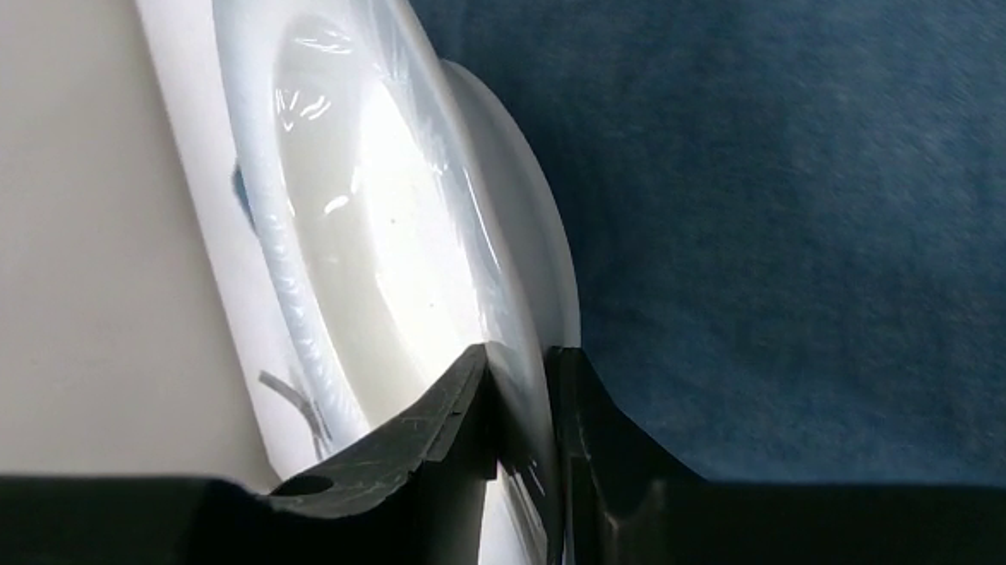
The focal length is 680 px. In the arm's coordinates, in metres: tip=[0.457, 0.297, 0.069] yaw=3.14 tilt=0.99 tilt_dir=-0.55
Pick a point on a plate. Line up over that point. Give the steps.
Plate: pixel (408, 225)
Where the gripper would land: (645, 315)
Error right in the image ~ -0.086 m
Error up in the image ~ 0.005 m
Image right, in the arm's axes = (cos(yaw), sin(yaw)) = (cos(3.14), sin(3.14)) = (-1.000, 0.002)
Image up, in the arm's axes = (-sin(yaw), cos(yaw)) = (-0.002, -1.000)
Move = error right * image right + error up * image up = -0.086 * (-1.000, 0.002) + 0.005 * (-0.002, -1.000) = (0.086, -0.005) m
Goal = tip + move = (0.457, 0.297) + (0.086, -0.005) = (0.543, 0.292) m
Length of the move = sqrt(0.086**2 + (-0.005)**2) = 0.086 m
Lined up before moving (within 0.02 m)? 0.086 >= 0.02, so no
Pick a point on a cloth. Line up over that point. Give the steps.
Cloth: pixel (794, 88)
Where the gripper would land: (645, 315)
Error right in the image ~ 0.034 m
Error up in the image ~ 0.060 m
Image right, in the arm's axes = (cos(yaw), sin(yaw)) = (cos(3.14), sin(3.14)) = (-1.000, 0.002)
Image up, in the arm's axes = (-sin(yaw), cos(yaw)) = (-0.002, -1.000)
Move = error right * image right + error up * image up = 0.034 * (-1.000, 0.002) + 0.060 * (-0.002, -1.000) = (-0.034, -0.060) m
Goal = tip + move = (0.457, 0.297) + (-0.034, -0.060) = (0.423, 0.237) m
Length of the move = sqrt((-0.034)**2 + (-0.060)**2) = 0.069 m
Lined up before moving (within 0.02 m)? 0.069 >= 0.02, so no
